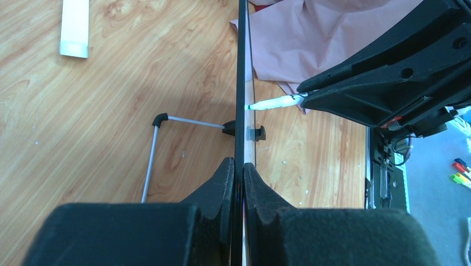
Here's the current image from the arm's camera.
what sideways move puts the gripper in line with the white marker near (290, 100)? 4.4 centimetres right.
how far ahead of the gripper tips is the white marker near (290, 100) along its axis 8.1 centimetres.
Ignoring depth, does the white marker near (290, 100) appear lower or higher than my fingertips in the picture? Higher.
